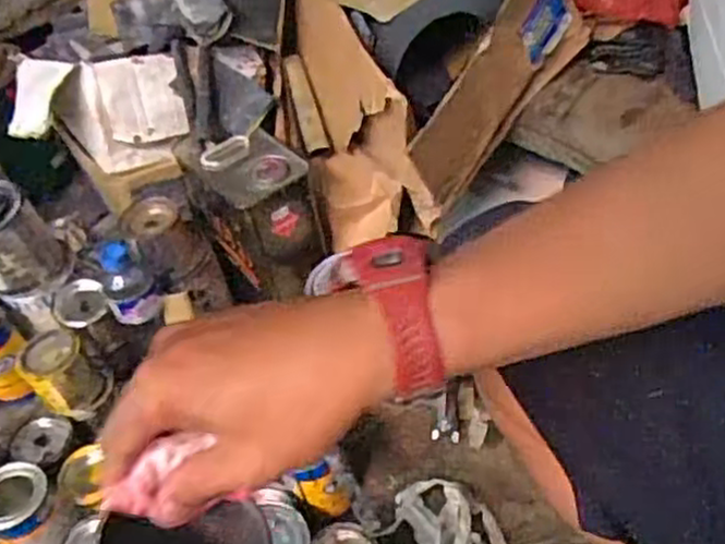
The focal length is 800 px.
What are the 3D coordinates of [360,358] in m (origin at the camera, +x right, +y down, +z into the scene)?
(-0.001, 0.037, 0.346)

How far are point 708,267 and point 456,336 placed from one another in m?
0.119

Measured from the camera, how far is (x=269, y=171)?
951 millimetres

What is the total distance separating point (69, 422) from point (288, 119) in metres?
0.466

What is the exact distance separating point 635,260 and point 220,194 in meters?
0.655

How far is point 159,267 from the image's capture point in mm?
1004

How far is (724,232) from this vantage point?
1.134 feet

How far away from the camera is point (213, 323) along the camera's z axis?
0.364 meters

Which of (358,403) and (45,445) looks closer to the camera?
(358,403)

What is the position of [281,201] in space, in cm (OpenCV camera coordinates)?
(-9.5, -8.4, 96.3)

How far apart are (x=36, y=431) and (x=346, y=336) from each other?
73.6 centimetres

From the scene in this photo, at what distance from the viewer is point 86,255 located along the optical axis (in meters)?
1.249

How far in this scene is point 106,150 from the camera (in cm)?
104.0

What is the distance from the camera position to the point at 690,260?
35.0 centimetres

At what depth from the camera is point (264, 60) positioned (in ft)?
3.426

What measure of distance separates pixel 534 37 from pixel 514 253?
0.669 meters

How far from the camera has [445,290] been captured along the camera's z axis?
1.151 ft

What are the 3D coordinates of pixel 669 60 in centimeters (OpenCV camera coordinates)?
(40.4, -27.7, 103.2)

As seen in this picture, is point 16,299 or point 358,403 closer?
point 358,403

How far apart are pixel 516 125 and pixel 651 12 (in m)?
0.243

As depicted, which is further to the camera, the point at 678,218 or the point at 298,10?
the point at 298,10
